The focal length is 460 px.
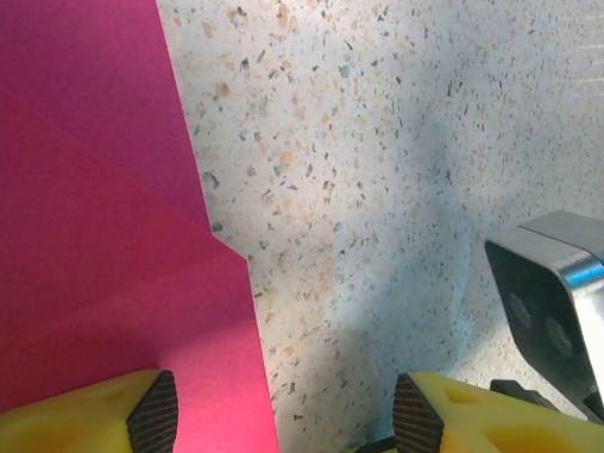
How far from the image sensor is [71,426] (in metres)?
0.07

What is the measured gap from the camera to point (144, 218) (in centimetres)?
8.4

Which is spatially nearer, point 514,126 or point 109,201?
point 109,201

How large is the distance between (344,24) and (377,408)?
0.408 ft

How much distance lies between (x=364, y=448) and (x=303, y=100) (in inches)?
4.22

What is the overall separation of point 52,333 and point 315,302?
7.2cm

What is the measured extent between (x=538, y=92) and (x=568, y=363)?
17.3 centimetres

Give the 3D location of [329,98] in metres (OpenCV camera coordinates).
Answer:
(0.007, -0.034, 0.125)

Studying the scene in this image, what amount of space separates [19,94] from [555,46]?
0.887 ft

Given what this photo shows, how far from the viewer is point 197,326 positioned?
0.10 meters

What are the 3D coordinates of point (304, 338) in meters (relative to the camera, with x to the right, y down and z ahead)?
(0.001, 0.031, 0.129)

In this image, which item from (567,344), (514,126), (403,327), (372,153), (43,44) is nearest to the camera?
(43,44)

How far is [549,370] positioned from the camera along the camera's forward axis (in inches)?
4.96

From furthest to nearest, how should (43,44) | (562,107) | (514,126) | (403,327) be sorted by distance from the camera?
(562,107), (514,126), (403,327), (43,44)

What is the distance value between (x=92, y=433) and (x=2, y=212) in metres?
0.04

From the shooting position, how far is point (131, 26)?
7.9 centimetres

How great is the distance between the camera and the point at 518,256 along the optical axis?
117mm

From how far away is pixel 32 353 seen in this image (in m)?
0.07

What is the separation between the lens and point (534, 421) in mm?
70

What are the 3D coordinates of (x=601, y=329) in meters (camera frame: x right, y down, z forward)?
(0.063, 0.022, 0.100)

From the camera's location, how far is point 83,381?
0.08 metres

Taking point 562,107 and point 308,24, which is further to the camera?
point 562,107
